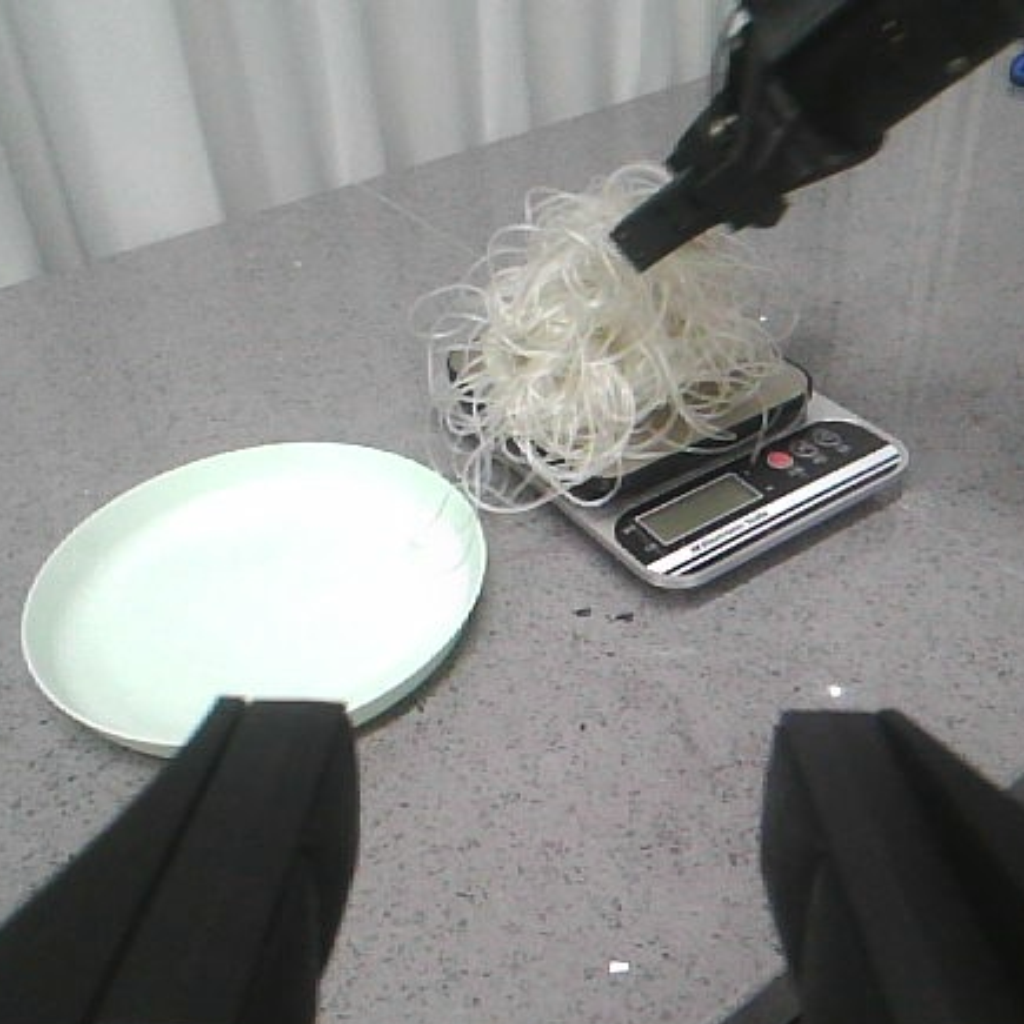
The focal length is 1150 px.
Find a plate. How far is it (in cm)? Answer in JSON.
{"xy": [286, 570], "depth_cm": 49.5}
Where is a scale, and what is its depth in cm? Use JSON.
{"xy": [693, 512], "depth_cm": 48.9}
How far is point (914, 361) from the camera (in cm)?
62.1
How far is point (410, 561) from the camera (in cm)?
49.2
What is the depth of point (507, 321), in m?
0.508
